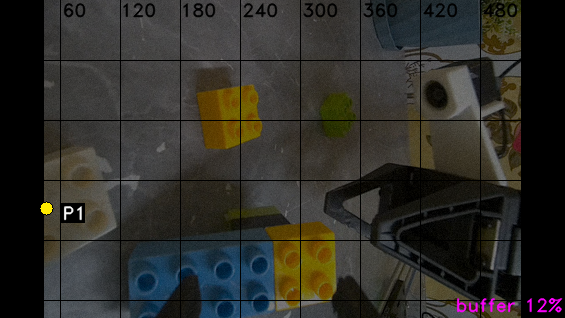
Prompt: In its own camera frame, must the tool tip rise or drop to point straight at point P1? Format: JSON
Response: {"result": "up"}

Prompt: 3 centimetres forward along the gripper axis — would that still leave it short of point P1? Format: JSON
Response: {"result": false}

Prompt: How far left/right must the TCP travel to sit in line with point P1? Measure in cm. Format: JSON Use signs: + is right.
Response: {"right_cm": -7.1}

